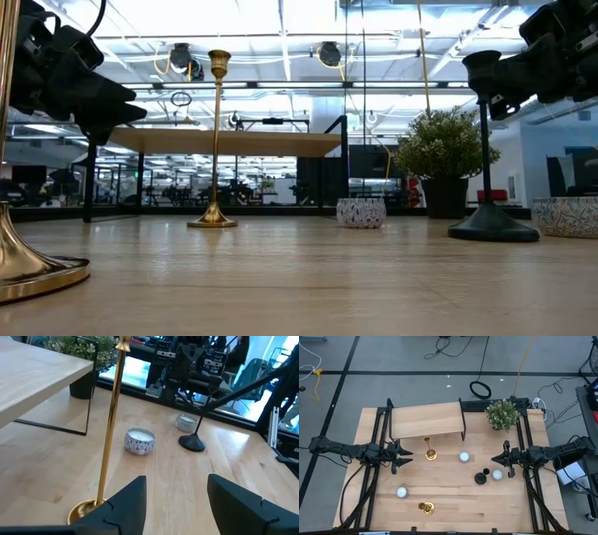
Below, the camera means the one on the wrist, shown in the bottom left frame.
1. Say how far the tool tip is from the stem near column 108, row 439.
Something like 0.100 m.
